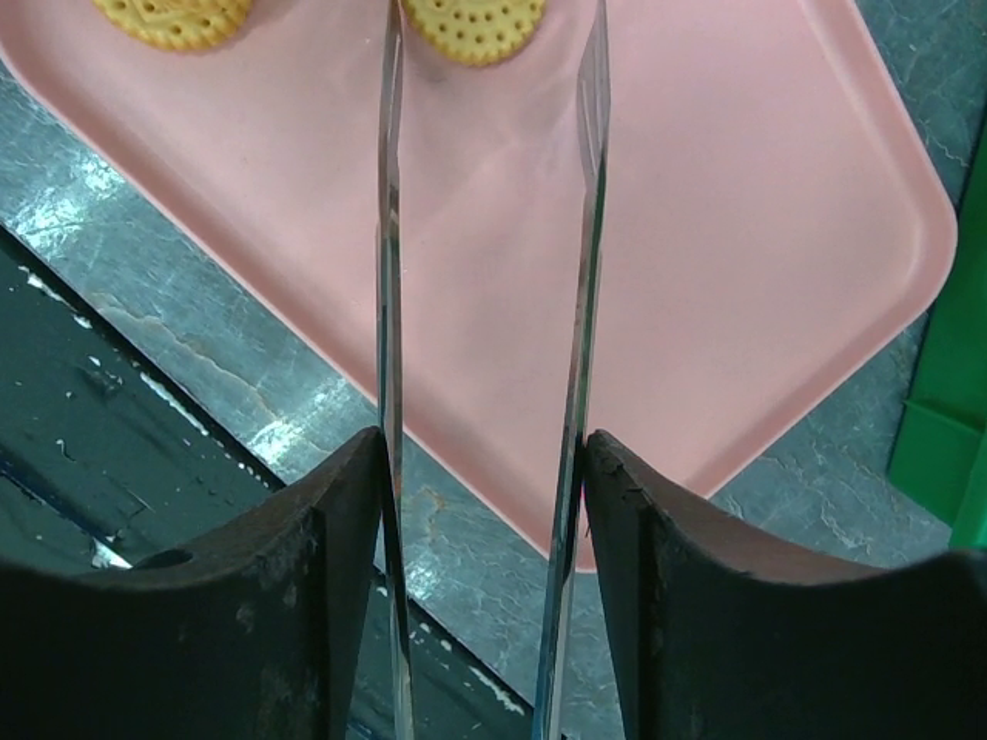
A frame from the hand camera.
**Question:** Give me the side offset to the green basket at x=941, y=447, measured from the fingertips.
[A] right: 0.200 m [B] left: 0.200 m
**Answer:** A

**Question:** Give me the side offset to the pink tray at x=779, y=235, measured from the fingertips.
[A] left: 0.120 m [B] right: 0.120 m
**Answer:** B

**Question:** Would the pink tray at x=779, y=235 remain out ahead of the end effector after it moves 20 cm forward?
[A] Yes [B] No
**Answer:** B

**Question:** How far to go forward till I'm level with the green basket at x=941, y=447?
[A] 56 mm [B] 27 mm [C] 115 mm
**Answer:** A

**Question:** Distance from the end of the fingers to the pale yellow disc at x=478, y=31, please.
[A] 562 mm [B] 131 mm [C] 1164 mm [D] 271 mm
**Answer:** B

